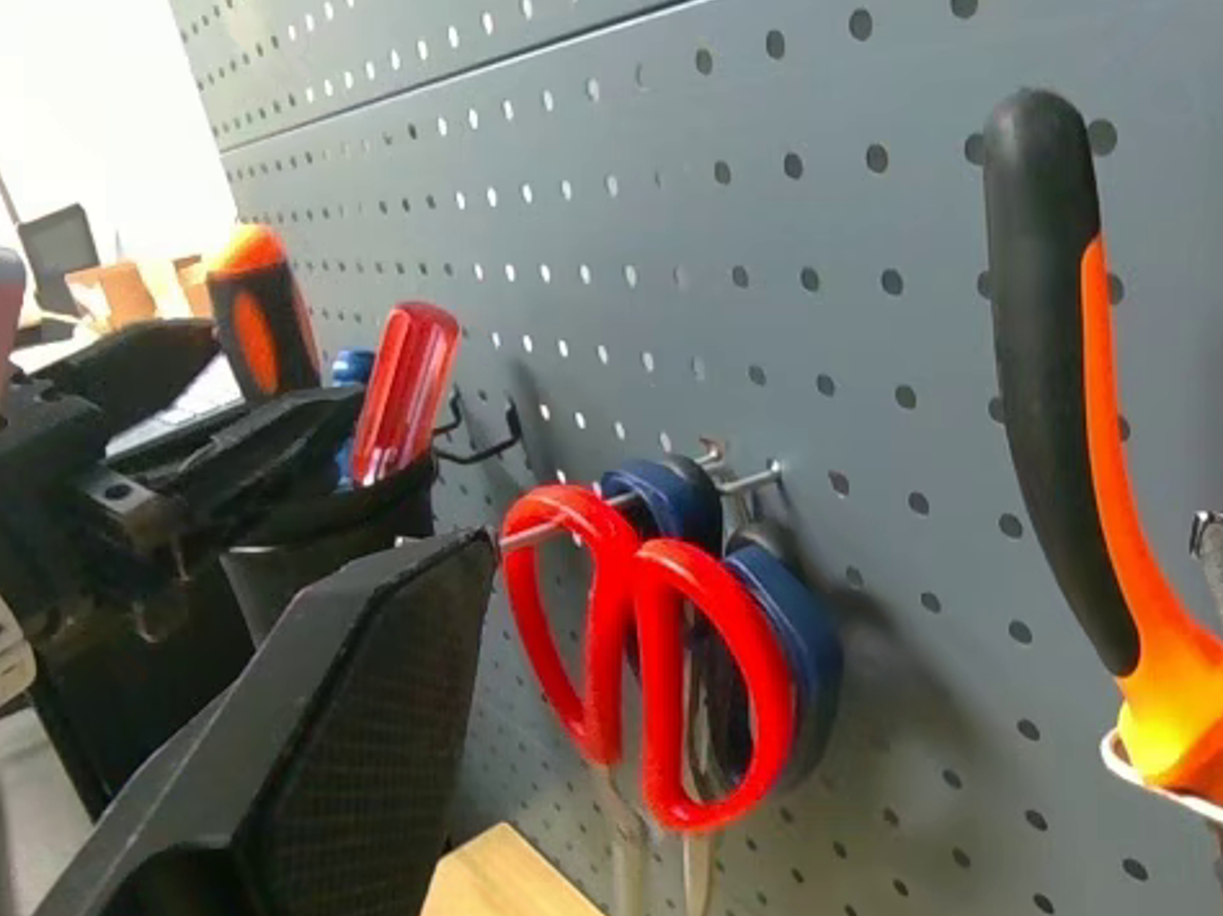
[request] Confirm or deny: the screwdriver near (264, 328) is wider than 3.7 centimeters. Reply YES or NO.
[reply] NO
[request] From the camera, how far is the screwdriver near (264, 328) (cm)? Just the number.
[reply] 29.3
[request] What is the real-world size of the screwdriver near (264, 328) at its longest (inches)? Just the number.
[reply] 1.9
